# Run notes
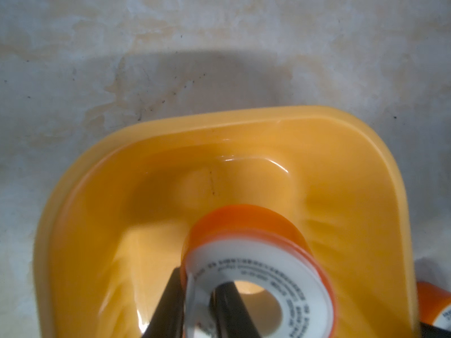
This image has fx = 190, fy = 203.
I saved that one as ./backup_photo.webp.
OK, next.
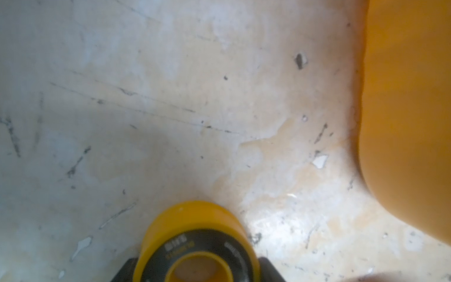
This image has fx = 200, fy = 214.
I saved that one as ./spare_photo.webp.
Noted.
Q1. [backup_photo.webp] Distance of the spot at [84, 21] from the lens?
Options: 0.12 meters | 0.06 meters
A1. 0.12 meters

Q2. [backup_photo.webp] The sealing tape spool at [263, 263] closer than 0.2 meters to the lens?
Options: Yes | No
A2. Yes

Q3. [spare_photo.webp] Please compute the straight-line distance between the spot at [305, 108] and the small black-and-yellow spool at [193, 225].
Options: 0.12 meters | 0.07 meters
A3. 0.07 meters

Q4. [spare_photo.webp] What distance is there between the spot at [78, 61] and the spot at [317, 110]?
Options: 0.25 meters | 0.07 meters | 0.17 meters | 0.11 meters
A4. 0.11 meters

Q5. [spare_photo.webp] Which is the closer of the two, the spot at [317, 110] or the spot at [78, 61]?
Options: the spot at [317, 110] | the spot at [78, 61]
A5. the spot at [78, 61]

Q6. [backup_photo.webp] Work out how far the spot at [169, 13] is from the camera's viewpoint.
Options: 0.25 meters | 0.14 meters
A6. 0.14 meters

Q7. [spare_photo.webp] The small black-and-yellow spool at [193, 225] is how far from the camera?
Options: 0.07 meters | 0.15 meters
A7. 0.07 meters

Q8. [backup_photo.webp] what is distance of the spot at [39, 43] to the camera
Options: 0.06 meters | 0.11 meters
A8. 0.11 meters

